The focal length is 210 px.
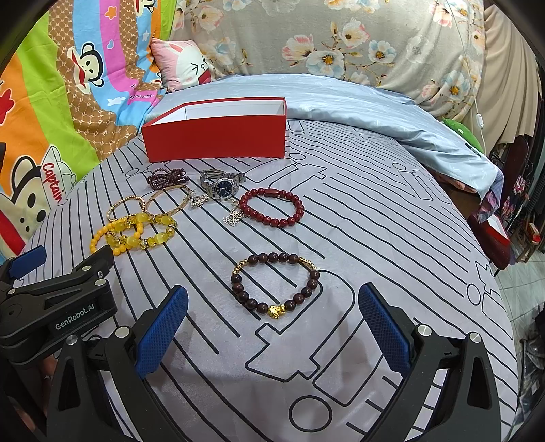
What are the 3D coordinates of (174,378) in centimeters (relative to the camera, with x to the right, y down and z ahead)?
(-6.1, 9.3, 9.6)

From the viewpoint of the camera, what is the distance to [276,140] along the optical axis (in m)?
0.277

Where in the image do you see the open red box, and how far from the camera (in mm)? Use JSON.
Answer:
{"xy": [218, 139], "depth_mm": 275}

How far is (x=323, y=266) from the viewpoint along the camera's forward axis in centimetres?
16.5

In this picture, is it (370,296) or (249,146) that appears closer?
(370,296)

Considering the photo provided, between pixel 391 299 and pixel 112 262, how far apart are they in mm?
225

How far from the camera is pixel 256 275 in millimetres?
159

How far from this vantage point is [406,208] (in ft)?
0.719

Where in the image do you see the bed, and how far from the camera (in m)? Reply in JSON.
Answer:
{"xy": [392, 221], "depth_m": 0.203}

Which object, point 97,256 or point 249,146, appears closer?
point 97,256

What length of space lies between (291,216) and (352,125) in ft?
1.242

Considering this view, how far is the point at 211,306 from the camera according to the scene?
0.138 meters

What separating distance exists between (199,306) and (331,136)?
0.377 meters

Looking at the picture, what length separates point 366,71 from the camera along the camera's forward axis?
34.58 inches

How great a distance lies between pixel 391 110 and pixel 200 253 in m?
0.812

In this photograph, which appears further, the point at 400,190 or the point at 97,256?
the point at 400,190

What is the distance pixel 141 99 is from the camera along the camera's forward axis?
0.502 meters

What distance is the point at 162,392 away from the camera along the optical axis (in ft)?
0.285

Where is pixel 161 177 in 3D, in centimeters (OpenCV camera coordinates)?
(-15.0, -6.9, 25.0)
